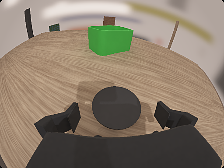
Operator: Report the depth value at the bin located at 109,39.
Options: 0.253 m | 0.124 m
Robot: 0.253 m
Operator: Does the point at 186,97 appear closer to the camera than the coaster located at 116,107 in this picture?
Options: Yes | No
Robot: No
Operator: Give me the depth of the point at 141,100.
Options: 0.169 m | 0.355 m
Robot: 0.169 m
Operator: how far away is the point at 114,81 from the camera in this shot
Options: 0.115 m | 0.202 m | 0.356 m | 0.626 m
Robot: 0.202 m
